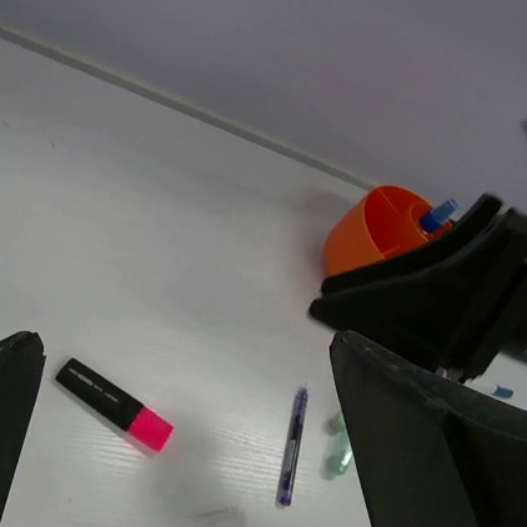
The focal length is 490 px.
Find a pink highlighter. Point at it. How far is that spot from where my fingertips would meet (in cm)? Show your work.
Where the fingertips would meet: at (185, 340), depth ≈ 14.9 cm
Pink highlighter: at (83, 382), depth ≈ 39.1 cm
Ahead = object depth - fingertip depth = 39.1 - 14.9 = 24.2 cm
Right of the fingertips ≈ -9.2 cm
Down from the fingertips ≈ 6.1 cm
Distance = sqrt(ahead^2 + right^2 + down^2) = sqrt(24.2^2 + (-9.2)^2 + 6.1^2) = 26.6 cm
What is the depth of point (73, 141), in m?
0.533
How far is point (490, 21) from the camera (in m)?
0.547
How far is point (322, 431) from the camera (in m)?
0.476
